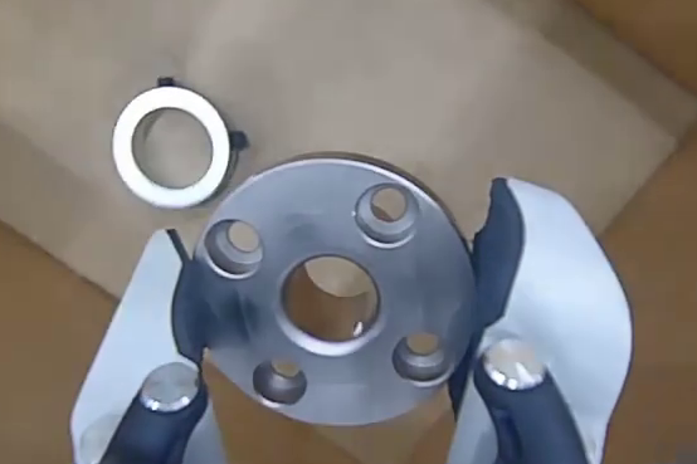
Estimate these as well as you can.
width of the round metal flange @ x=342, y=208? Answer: Approximately 1.9 in.
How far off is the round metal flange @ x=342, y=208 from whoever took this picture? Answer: Approximately 4.1 in.
